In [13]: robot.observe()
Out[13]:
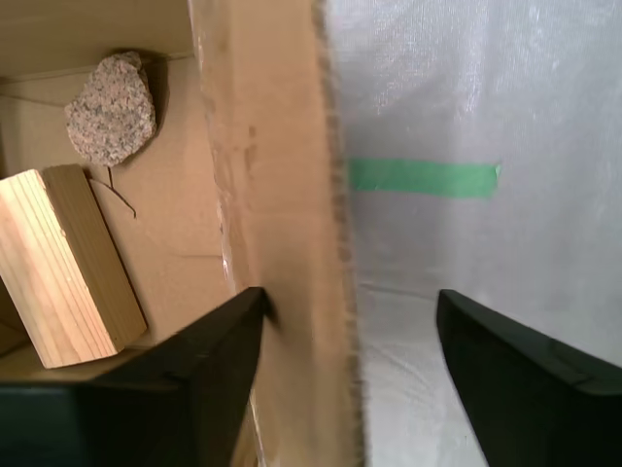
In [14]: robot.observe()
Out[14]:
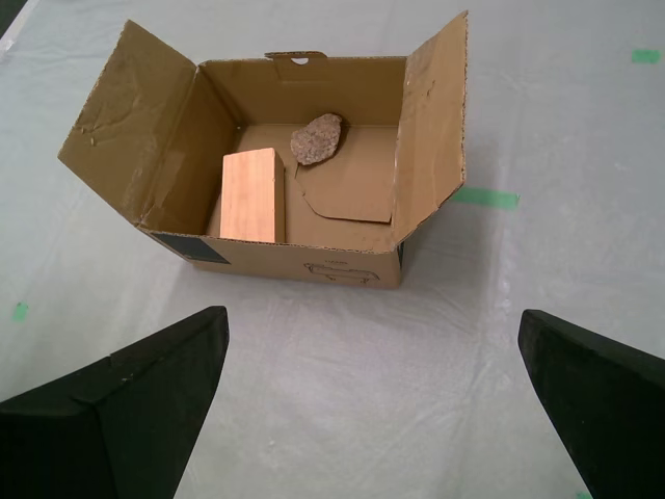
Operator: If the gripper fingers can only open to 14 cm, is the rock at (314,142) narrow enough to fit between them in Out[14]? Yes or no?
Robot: Yes
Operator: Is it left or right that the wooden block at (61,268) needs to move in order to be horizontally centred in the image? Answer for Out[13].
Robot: Right
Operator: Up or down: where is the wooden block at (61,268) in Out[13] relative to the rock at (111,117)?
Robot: Down
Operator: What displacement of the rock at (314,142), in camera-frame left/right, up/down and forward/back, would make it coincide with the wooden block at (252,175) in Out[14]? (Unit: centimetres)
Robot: Left 6.3 cm, then down 4.2 cm, then back 2.7 cm
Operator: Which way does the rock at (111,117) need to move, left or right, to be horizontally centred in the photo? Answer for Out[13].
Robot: Right
